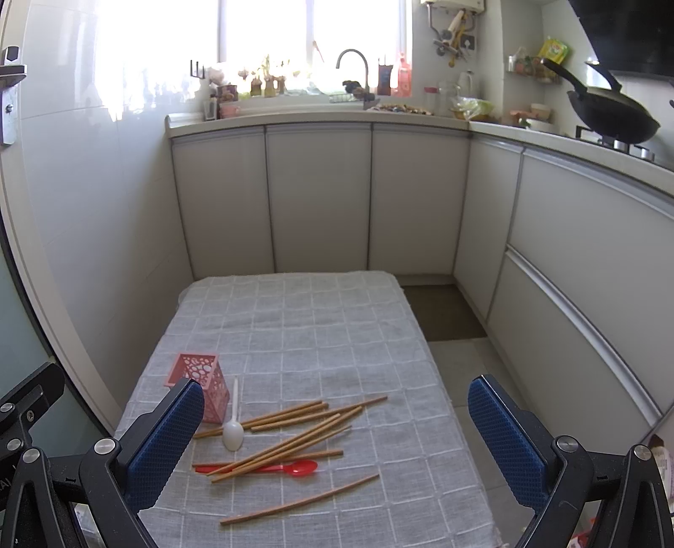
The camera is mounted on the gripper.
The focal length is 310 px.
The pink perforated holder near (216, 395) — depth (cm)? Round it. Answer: It's 45 centimeters away.
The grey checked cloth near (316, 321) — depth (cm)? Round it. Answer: It's 71 centimeters away.
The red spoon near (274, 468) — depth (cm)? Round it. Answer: It's 39 centimeters away.
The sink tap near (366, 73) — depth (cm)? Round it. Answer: It's 124 centimeters away.
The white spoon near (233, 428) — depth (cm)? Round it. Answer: It's 45 centimeters away.
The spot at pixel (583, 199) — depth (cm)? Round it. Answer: It's 53 centimeters away.
